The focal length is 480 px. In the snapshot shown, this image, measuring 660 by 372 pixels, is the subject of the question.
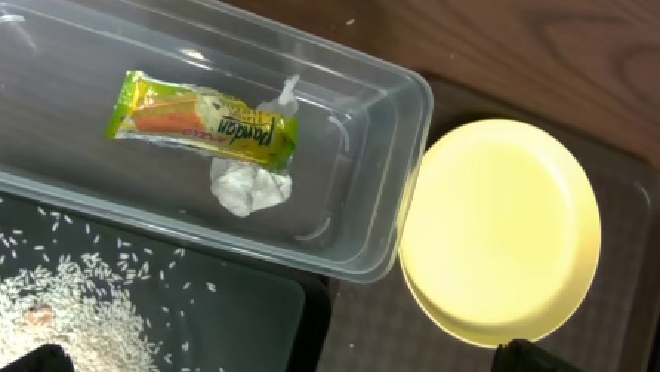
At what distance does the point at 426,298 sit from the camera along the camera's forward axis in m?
0.403

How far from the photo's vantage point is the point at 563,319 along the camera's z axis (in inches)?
16.65

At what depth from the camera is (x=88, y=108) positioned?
0.343 meters

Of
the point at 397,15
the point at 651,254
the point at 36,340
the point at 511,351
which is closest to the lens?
the point at 511,351

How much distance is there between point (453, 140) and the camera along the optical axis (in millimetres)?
412

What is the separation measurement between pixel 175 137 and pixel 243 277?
12.0cm

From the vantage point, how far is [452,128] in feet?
1.385

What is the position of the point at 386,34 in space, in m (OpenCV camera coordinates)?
(0.047, -0.127, 0.416)

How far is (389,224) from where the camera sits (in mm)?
300

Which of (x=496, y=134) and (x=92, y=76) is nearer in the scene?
(x=92, y=76)

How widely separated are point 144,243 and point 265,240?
0.301 feet

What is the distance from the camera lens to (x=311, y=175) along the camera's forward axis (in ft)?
1.265

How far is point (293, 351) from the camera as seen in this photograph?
1.224 ft

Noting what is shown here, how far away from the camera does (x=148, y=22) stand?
1.136 ft

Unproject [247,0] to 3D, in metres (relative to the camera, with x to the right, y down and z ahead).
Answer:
(-0.067, -0.149, 0.386)

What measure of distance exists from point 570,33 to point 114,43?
40.1cm

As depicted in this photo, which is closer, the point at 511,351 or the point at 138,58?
the point at 511,351

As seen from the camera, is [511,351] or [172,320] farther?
[172,320]

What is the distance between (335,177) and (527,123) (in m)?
0.186

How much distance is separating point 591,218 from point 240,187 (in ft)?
1.004

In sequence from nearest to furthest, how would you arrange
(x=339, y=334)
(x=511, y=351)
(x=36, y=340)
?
1. (x=511, y=351)
2. (x=36, y=340)
3. (x=339, y=334)

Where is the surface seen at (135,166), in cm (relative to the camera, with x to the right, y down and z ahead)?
(-14.7, -1.5, 34.9)

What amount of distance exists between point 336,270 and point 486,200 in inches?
7.59
